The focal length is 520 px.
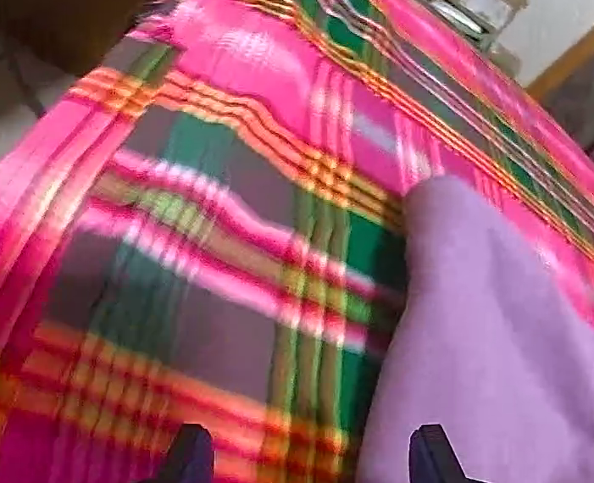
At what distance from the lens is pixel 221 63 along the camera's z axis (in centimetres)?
25.2

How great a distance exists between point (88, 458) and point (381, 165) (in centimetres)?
22.4

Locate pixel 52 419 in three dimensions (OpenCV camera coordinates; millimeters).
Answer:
(-65, 45, 121)

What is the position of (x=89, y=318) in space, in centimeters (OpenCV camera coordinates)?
(-6.1, 2.1, 14.3)

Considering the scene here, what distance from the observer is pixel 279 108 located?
10.18 inches

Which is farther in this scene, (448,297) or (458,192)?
(458,192)

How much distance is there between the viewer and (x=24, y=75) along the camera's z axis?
1.060m

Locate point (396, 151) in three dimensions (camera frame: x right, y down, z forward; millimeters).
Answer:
(61, -56, 316)

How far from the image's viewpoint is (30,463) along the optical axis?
111mm

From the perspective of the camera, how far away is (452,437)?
16.6cm

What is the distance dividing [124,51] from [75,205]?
0.351ft

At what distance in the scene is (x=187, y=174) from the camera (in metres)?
0.195

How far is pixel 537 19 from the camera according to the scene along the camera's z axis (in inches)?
52.38

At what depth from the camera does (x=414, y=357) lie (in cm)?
17.7

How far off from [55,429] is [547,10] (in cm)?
160.6

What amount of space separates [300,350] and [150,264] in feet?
0.202

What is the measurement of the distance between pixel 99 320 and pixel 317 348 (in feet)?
0.266

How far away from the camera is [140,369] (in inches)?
5.66

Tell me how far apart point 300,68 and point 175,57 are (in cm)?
8.4

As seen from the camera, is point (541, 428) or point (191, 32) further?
point (191, 32)

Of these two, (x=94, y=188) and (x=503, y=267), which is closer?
(x=94, y=188)

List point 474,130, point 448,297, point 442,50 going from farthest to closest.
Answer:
1. point 442,50
2. point 474,130
3. point 448,297

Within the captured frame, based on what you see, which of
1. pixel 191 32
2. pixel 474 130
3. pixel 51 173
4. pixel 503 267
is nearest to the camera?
pixel 51 173
